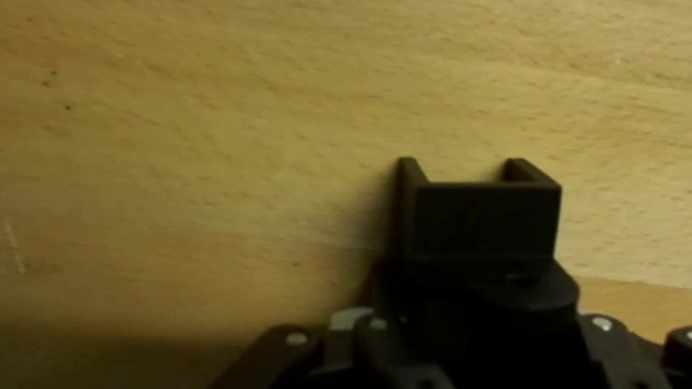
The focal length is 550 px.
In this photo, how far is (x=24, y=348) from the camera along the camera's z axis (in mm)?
172

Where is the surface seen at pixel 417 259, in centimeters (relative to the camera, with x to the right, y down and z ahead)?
(1.8, 1.6, 13.4)

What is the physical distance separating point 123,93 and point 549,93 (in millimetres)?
115

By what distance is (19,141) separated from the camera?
15.4cm

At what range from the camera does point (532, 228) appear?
0.13 metres

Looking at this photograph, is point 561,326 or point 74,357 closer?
point 561,326

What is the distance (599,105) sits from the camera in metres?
0.15

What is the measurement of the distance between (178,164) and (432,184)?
0.236 feet

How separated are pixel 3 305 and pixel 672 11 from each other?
20.8cm

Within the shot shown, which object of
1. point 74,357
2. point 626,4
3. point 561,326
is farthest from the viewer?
point 74,357

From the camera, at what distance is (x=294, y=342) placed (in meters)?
0.12

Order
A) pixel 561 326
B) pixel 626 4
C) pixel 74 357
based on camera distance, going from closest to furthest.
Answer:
pixel 561 326
pixel 626 4
pixel 74 357

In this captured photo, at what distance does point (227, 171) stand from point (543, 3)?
0.10 m

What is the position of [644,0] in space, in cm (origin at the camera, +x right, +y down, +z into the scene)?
(7.9, -5.1, 14.7)

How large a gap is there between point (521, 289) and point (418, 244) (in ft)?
0.09

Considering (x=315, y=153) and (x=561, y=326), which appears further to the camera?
(x=315, y=153)

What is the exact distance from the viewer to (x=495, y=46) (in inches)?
5.86

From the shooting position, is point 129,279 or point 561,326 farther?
point 129,279

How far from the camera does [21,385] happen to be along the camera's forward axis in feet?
0.58

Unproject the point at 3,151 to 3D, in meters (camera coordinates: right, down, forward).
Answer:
(-0.094, -0.012, 0.154)

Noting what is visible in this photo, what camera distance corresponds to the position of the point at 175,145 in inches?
6.10

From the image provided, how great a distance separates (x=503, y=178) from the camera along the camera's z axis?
158 mm

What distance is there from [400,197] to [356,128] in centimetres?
2.3
